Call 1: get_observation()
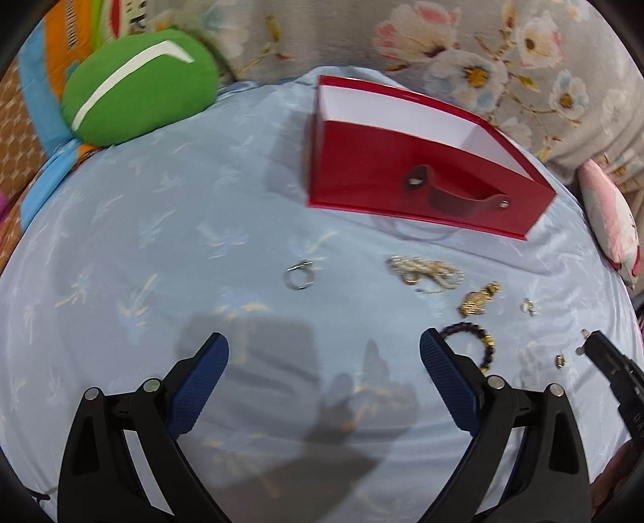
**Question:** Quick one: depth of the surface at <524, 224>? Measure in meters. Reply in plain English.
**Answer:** Its depth is about 0.258m.

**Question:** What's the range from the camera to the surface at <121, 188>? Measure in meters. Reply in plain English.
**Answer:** 0.233m.

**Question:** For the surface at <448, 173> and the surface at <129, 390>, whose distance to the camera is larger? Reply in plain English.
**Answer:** Farther: the surface at <448, 173>

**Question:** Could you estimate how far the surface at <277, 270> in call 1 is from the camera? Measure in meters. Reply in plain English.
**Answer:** Roughly 0.191m from the viewpoint.

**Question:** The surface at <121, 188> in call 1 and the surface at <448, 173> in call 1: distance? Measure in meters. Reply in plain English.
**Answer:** I get 0.385m.

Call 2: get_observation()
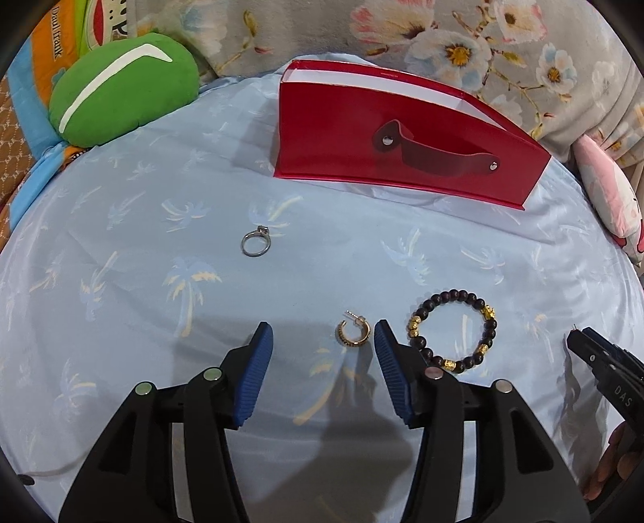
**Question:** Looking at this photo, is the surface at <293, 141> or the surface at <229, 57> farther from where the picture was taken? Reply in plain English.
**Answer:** The surface at <229, 57> is deeper.

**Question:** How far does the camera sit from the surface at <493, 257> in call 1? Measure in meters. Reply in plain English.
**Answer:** It's about 0.240m away.

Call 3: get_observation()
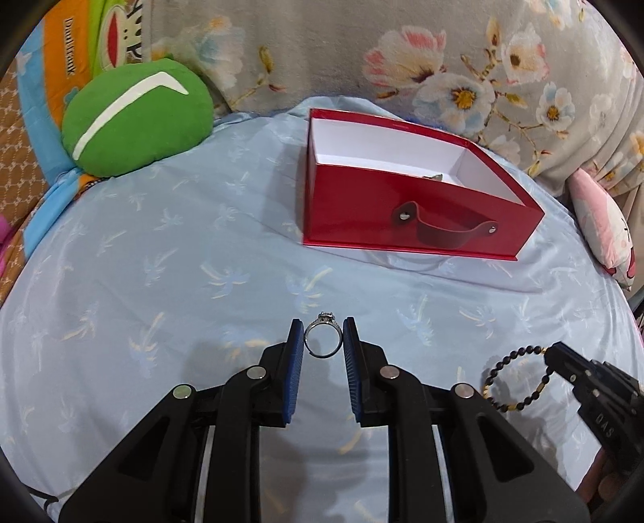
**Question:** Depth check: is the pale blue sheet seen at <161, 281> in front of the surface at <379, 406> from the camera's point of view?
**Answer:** No.

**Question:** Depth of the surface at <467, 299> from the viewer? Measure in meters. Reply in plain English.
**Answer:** The depth is 0.234m.

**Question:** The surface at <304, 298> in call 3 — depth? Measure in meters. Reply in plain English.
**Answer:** The depth is 0.215m.

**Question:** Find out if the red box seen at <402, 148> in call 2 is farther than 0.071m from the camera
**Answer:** Yes.

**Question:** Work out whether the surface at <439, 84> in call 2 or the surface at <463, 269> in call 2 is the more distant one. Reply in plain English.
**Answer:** I'd go with the surface at <439, 84> in call 2.

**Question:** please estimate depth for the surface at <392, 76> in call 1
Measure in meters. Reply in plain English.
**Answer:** Close to 0.444m.

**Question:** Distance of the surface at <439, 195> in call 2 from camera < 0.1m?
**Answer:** No.

